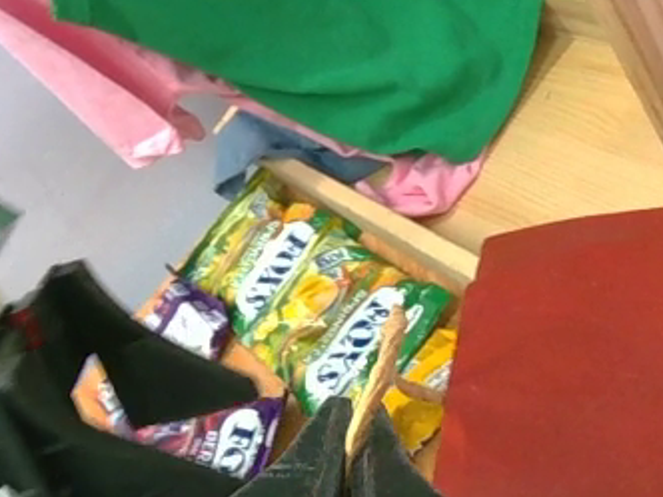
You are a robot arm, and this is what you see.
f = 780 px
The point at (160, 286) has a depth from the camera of 81.8 cm.
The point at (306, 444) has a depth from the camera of 11.5 cm.
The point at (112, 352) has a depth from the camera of 42.3 cm.
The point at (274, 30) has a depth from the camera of 61.4 cm.
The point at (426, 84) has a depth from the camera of 62.0 cm.
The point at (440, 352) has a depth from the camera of 52.5 cm.
